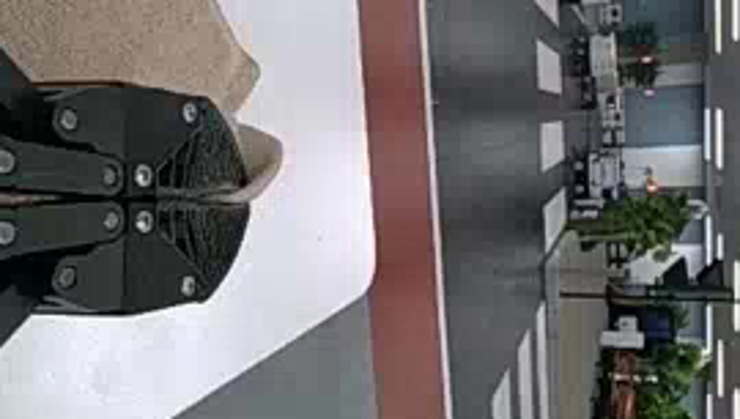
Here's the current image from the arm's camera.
Work out how far the surface at (535, 50) is from the camera's viewpoint. Use a full sentence.
Answer:
The surface at (535, 50) sits 20.7 ft from the camera.
Camera-to-surface at (489, 231) range? Use a full sentence.
Answer:
The surface at (489, 231) appears at a camera distance of 14.4 ft.
Give the depth of the surface at (530, 72) relative to the camera. Use a full sentence.
Answer:
The z-distance from the camera to the surface at (530, 72) is 19.8 ft.
